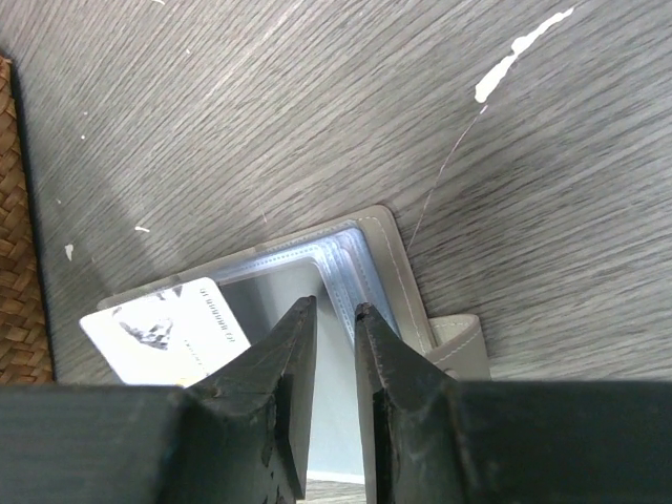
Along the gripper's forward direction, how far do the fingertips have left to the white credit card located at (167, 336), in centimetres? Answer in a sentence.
The axial distance from the jaws to the white credit card located at (167, 336) is 1.8 cm.
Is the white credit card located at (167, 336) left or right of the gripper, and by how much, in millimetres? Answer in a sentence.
The off-center distance of the white credit card located at (167, 336) from the gripper centerline is 73 mm to the left.
